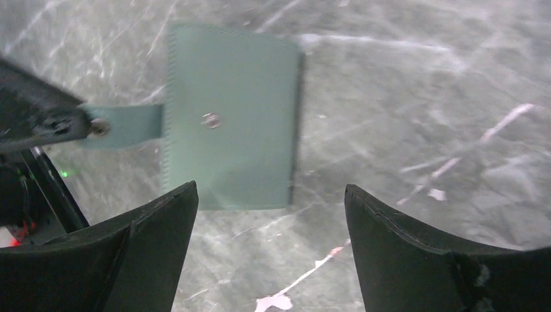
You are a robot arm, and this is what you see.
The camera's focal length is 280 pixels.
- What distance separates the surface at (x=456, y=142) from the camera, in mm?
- Around 152 millimeters.
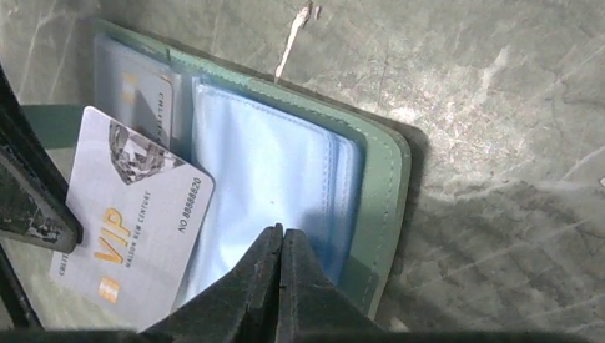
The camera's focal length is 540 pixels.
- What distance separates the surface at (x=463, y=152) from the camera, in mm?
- Around 118 millimeters.
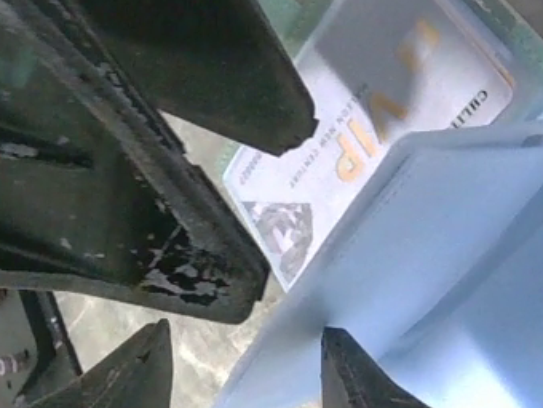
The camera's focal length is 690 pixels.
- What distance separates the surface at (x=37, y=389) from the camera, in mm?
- Around 383 millimeters.
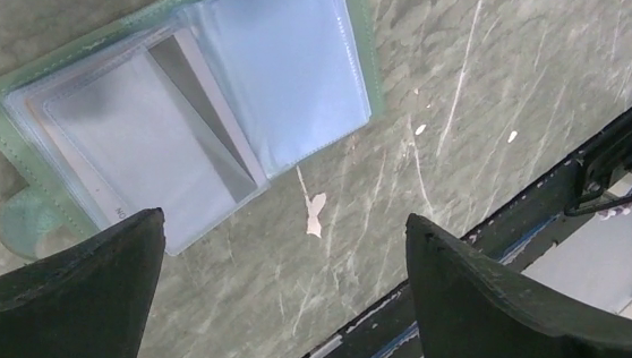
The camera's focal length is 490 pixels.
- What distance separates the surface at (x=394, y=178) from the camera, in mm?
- Around 311 millimeters.
